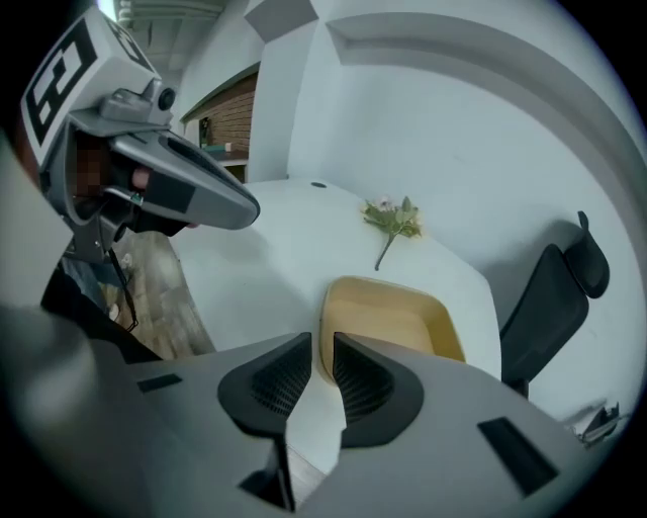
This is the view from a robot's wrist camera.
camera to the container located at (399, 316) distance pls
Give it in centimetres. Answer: 19.4 centimetres
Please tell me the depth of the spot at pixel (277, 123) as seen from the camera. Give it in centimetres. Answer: 55.4 centimetres
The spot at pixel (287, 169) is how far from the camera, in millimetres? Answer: 627 millimetres
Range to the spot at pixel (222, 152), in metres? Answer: 1.063 metres
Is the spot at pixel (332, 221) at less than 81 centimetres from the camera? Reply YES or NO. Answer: YES
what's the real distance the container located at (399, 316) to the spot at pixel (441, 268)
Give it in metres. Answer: 0.248 metres
